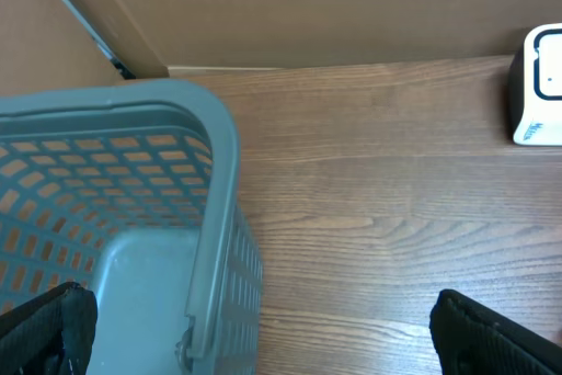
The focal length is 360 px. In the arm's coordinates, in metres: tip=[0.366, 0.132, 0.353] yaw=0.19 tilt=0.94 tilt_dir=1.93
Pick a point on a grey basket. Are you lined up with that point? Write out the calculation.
Grey basket: at (72, 188)
Where the gripper would land if lowered vertically: (328, 345)
Error right in the picture ≈ -0.254 m
Error up in the picture ≈ 0.151 m
Picture right, in the arm's axes = (cos(yaw), sin(yaw)) = (cos(0.19), sin(0.19)) = (0.982, 0.189)
Picture up, in the arm's axes = (-sin(yaw), cos(yaw)) = (-0.189, 0.982)
Move = error right × picture right + error up × picture up = -0.254 × (0.982, 0.189) + 0.151 × (-0.189, 0.982) = (-0.278, 0.100) m
Target = tip + move = (0.366, 0.132) + (-0.278, 0.100) = (0.088, 0.232) m
Distance to move = √((-0.278)² + 0.100²) = 0.295 m
Lined up (within 0.02 m)? 0.295 ≥ 0.02, so no
